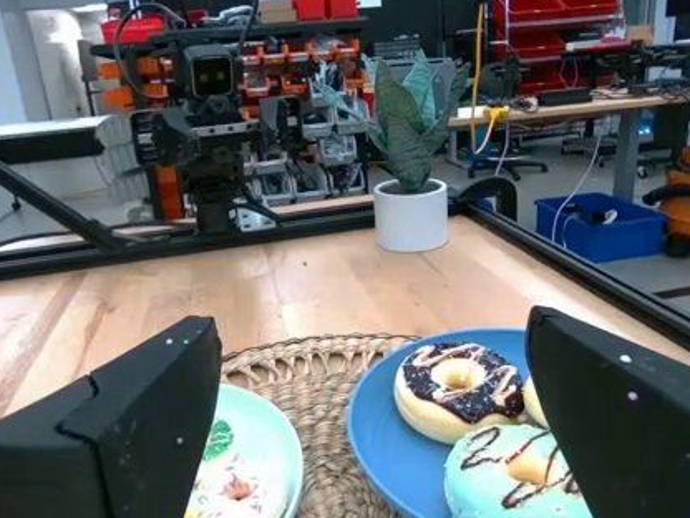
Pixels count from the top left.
What planar move lines the claw up with the teal donut, no forward motion?
Answer:
right: 6.7 centimeters; down: 14.3 centimeters
Is the teal donut beyond where the jaws end up after a 5.6 centimeters advance along their pointing direction? Answer yes or no.
Answer:
yes
